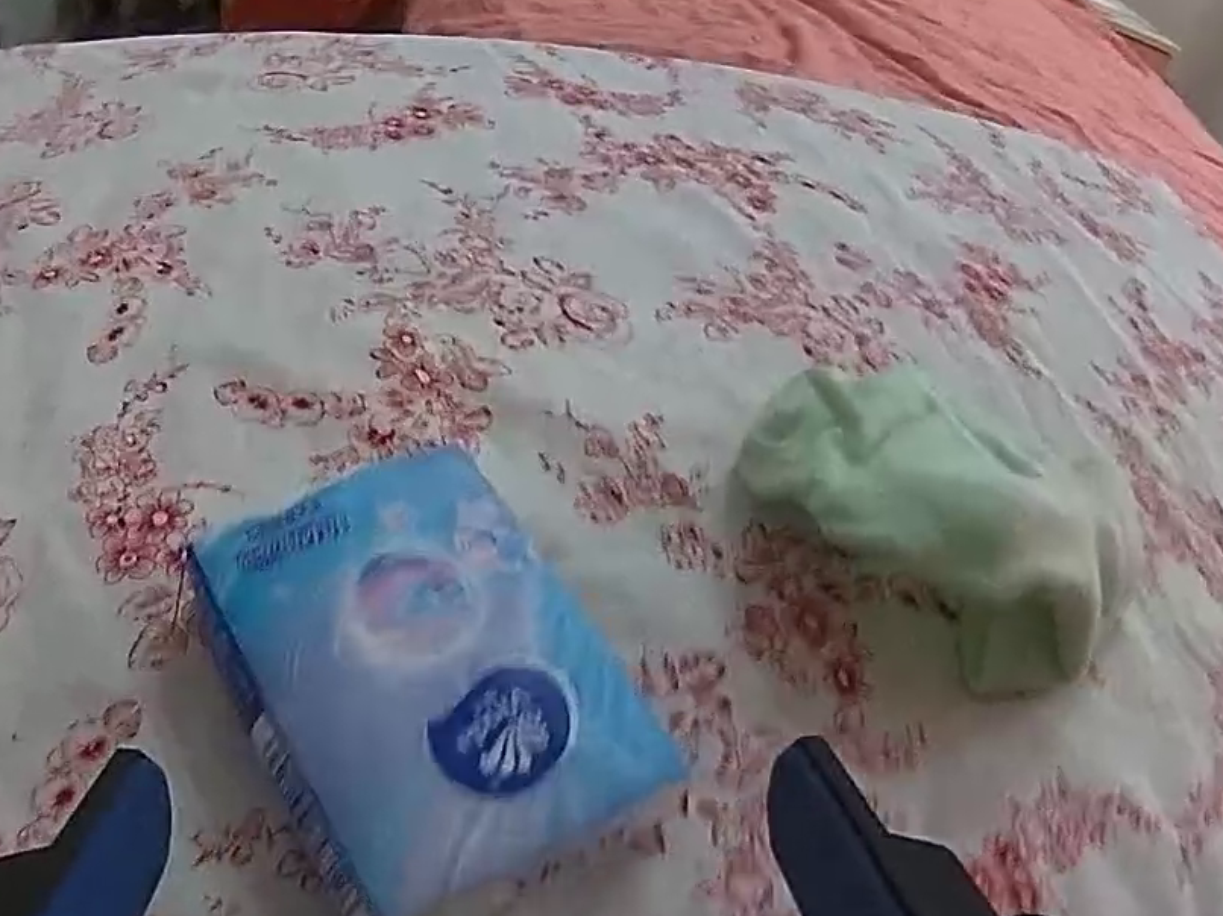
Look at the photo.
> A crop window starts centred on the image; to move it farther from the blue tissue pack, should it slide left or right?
right
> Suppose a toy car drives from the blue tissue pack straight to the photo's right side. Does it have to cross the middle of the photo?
yes
